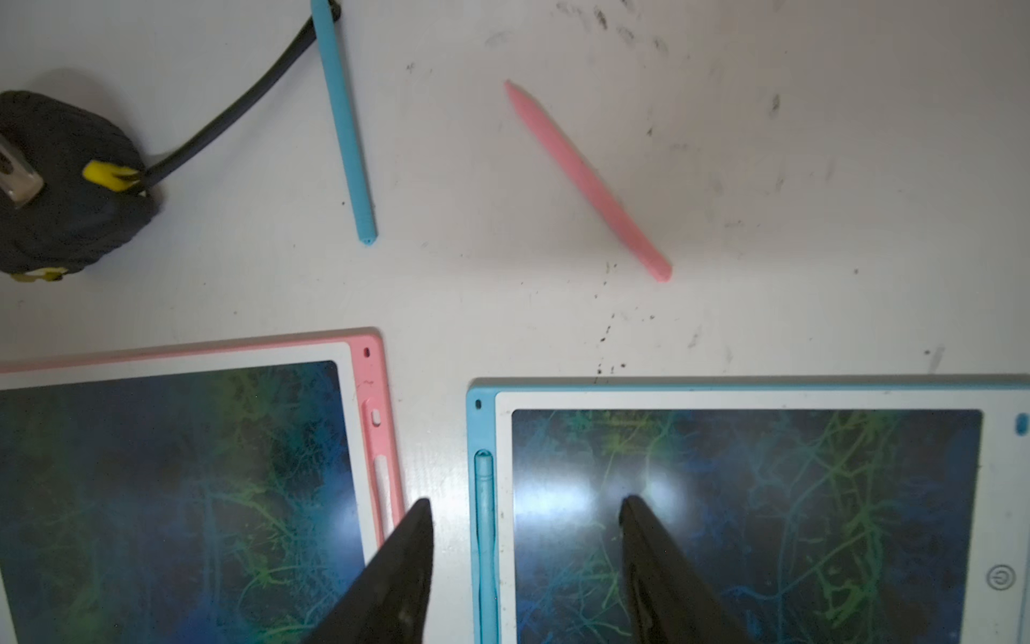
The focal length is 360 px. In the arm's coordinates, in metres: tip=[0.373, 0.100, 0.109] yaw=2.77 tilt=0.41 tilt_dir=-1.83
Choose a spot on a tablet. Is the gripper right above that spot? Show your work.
Tablet: at (842, 506)
Where the gripper would land: (530, 411)
Gap right in the image: about 0.159 m
Gap up in the image: about -0.041 m
Image right, in the arm's axes = (cos(yaw), sin(yaw)) = (cos(2.77), sin(2.77)) = (-0.932, 0.363)
Image up, in the arm's axes = (-sin(yaw), cos(yaw)) = (-0.363, -0.932)
Move = gap right * image right + gap up * image up = 0.159 * (-0.932, 0.363) + (-0.041) * (-0.363, -0.932) = (-0.133, 0.096) m
Target = tip + move = (0.373, 0.100) + (-0.133, 0.096) = (0.240, 0.196) m
Distance to move = sqrt((-0.133)^2 + 0.096^2) = 0.164 m
Lined up (within 0.02 m)? 0.164 >= 0.02, so no
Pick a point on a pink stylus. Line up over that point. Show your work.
Pink stylus: at (538, 122)
Where the gripper would land: (530, 411)
Gap right in the image: about 0.002 m
Gap up in the image: about 0.137 m
Image right, in the arm's axes = (cos(yaw), sin(yaw)) = (cos(2.77), sin(2.77)) = (-0.932, 0.363)
Image up, in the arm's axes = (-sin(yaw), cos(yaw)) = (-0.363, -0.932)
Move = gap right * image right + gap up * image up = 0.002 * (-0.932, 0.363) + 0.137 * (-0.363, -0.932) = (-0.052, -0.127) m
Target = tip + move = (0.373, 0.100) + (-0.052, -0.127) = (0.321, -0.027) m
Distance to move = sqrt((-0.052)^2 + (-0.127)^2) = 0.137 m
Already lined up (within 0.02 m)? 0.137 >= 0.02, so no
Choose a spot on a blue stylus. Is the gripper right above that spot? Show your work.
Blue stylus: at (330, 52)
Where the gripper would land: (530, 411)
Gap right in the image: about -0.099 m
Gap up in the image: about 0.166 m
Image right, in the arm's axes = (cos(yaw), sin(yaw)) = (cos(2.77), sin(2.77)) = (-0.932, 0.363)
Image up, in the arm's axes = (-sin(yaw), cos(yaw)) = (-0.363, -0.932)
Move = gap right * image right + gap up * image up = -0.099 * (-0.932, 0.363) + 0.166 * (-0.363, -0.932) = (0.032, -0.191) m
Target = tip + move = (0.373, 0.100) + (0.032, -0.191) = (0.405, -0.091) m
Distance to move = sqrt(0.032^2 + (-0.191)^2) = 0.194 m
Lined up (within 0.02 m)? 0.194 >= 0.02, so no
